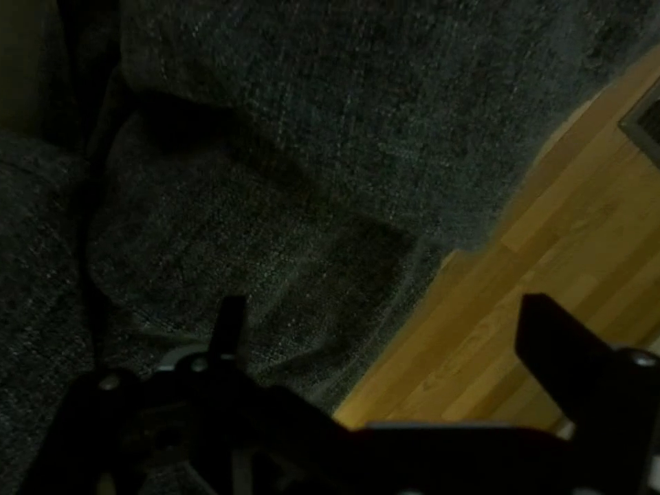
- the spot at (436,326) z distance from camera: 1.194 m
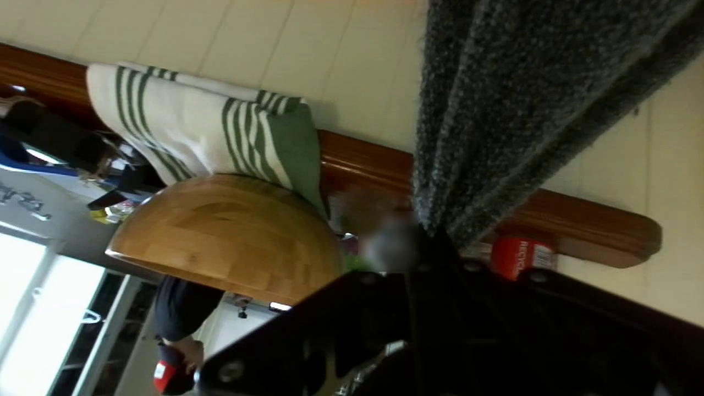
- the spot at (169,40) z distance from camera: 0.533 m
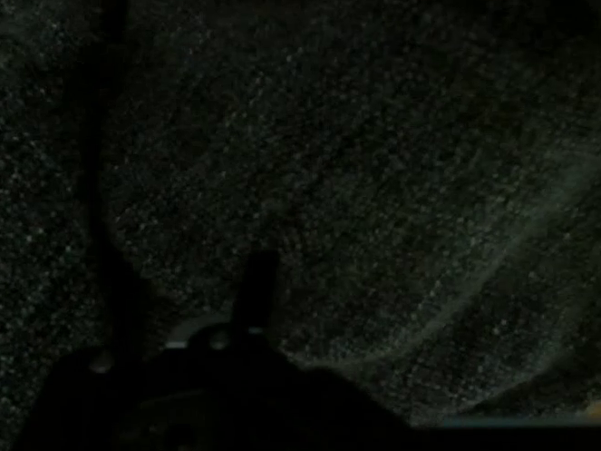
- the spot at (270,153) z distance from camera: 0.199 m
